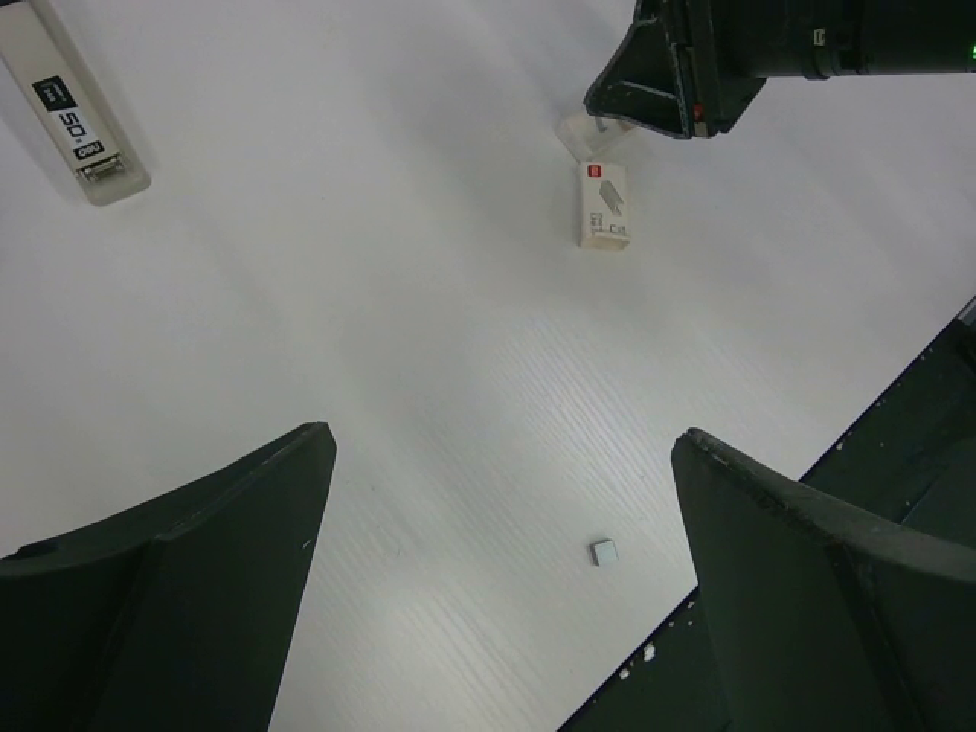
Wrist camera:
Operator: How broad is the small white staple box near (601, 179)? In millimetres, please. Digits only.
Robot: 29
Operator: Let me check the distance from the small white staple box near (601, 179) to the small grey block near (604, 549). In millimetres, please. Digits only.
Robot: 224
Operator: Report the longest visible dimension of the small white staple box near (601, 179). In millimetres, please. Digits only.
Robot: 55
